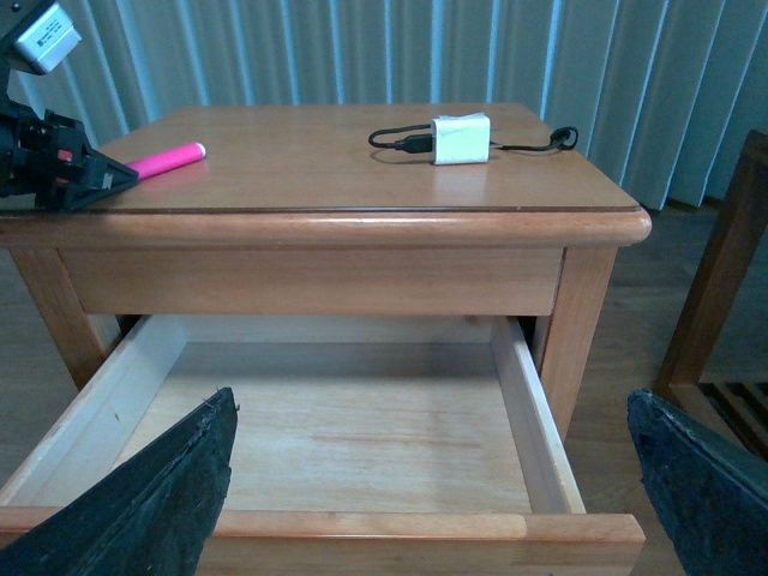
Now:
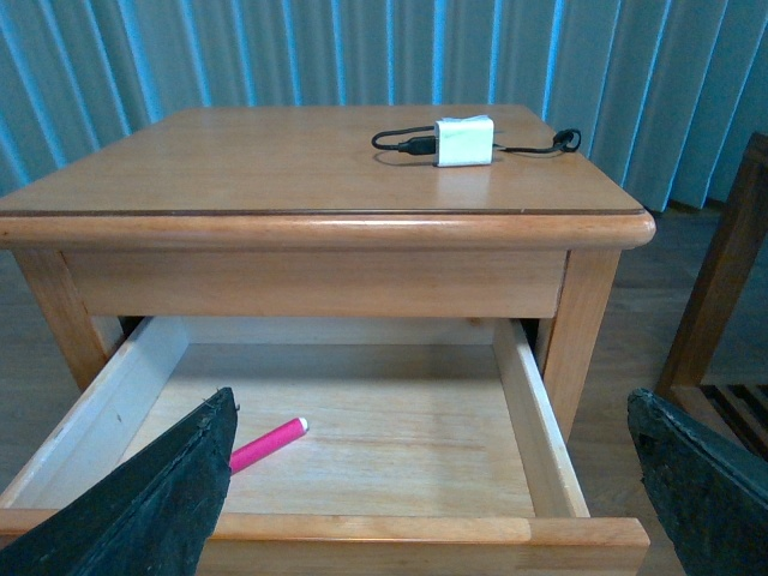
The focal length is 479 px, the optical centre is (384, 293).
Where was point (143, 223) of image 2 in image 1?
[140, 222]
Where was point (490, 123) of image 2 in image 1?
[486, 121]
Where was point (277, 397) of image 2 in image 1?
[275, 396]
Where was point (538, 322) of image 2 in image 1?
[535, 319]
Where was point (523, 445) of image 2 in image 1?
[520, 443]
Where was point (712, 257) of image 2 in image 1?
[709, 255]
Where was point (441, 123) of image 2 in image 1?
[437, 121]
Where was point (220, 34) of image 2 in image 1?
[218, 33]
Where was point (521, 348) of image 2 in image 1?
[518, 346]
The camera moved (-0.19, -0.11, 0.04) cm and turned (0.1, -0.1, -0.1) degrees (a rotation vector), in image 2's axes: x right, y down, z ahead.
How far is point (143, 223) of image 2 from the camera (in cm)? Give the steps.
Match in image 1: (140, 222)
Lens distortion: small
Without the rotation = (140, 222) rotated by (-0.1, 0.1, 0.1) degrees = (141, 222)
Shift in x = 141 - 143 = -2 px, too small to triangulate
Estimated depth ≈ 32.8 cm
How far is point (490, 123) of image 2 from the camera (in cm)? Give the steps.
Match in image 1: (486, 121)
Lens distortion: small
Without the rotation = (486, 121) rotated by (-0.1, 0.1, 0.1) degrees = (487, 122)
Shift in x = 487 - 490 = -3 px, too small to triangulate
Estimated depth ≈ 39.1 cm
